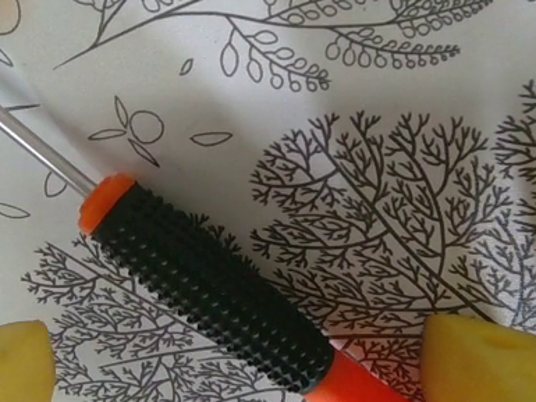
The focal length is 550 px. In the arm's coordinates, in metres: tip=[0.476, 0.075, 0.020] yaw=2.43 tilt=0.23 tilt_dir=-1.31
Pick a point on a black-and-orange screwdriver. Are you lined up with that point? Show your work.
Black-and-orange screwdriver: pixel (205, 284)
Where the gripper would land: (236, 344)
Gap right in the picture ≈ -0.003 m
Gap up in the picture ≈ 0.016 m
Picture right, in the arm's axes = (cos(yaw), sin(yaw)) = (cos(2.43), sin(2.43)) = (-0.757, 0.653)
Picture up, in the arm's axes = (-sin(yaw), cos(yaw)) = (-0.653, -0.757)
Move = gap right · picture right + gap up · picture up = -0.003 · (-0.757, 0.653) + 0.016 · (-0.653, -0.757) = (-0.008, -0.014) m
Target = tip + move = (0.476, 0.075) + (-0.008, -0.014) = (0.468, 0.061) m
Length of the move = √((-0.008)² + (-0.014)²) = 0.016 m
Lined up (within 0.02 m)? 0.016 < 0.02, so yes
